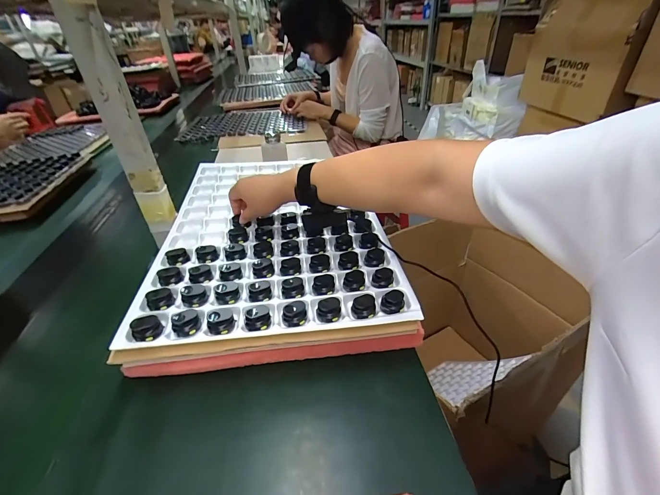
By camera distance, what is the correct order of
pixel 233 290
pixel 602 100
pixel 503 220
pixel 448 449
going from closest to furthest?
pixel 503 220 < pixel 448 449 < pixel 233 290 < pixel 602 100

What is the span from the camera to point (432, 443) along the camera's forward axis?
33.7cm

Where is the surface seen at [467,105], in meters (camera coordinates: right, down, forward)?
(0.893, -0.927, 2.059)

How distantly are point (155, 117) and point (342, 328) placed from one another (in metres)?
1.734

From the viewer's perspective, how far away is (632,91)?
118.8cm

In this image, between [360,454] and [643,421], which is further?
[360,454]

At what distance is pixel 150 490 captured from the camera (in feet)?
0.946

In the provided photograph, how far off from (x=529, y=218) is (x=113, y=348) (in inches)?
16.91

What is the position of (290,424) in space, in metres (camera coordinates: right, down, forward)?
(-0.044, 0.198, 0.353)

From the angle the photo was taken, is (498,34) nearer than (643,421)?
No

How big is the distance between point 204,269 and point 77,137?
1.245m

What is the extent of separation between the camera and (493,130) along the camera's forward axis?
1872 mm

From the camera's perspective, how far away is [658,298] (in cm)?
18.7

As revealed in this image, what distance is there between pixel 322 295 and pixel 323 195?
0.438 feet

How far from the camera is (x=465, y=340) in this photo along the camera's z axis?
1.188 metres

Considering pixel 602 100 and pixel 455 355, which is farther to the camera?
pixel 602 100

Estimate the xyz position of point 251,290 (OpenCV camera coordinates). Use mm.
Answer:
(-100, 55, 402)

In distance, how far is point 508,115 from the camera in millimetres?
1788

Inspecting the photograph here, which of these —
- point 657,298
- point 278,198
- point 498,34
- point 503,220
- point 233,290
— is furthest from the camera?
point 498,34

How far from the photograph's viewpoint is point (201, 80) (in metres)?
2.412

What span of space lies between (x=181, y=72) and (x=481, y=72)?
2040 mm

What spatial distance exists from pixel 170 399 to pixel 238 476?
0.115 meters

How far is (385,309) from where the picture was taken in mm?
399
